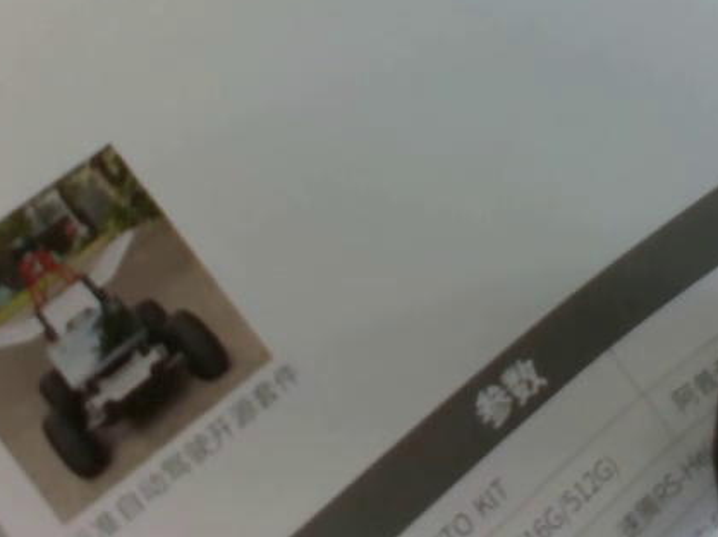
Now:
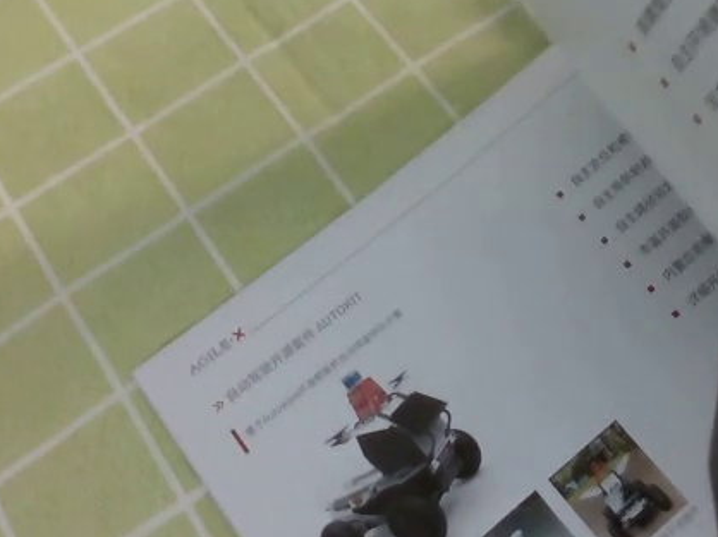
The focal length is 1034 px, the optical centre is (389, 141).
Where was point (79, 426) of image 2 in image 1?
out of view
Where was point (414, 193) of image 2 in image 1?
out of view
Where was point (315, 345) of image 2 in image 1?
out of view
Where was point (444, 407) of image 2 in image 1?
out of view
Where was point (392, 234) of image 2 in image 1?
out of view
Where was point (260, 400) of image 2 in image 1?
out of view
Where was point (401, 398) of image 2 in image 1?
out of view
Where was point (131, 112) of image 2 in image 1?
out of view
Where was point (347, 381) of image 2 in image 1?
out of view
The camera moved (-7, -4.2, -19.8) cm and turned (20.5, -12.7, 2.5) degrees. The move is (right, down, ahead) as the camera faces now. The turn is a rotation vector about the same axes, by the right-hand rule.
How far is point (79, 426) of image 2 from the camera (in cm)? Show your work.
In image 1: out of view, so can't triangulate
Estimated depth ≈ 33.7 cm
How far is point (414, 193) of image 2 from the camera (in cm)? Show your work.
In image 1: out of view, so can't triangulate
Estimated depth ≈ 36.6 cm
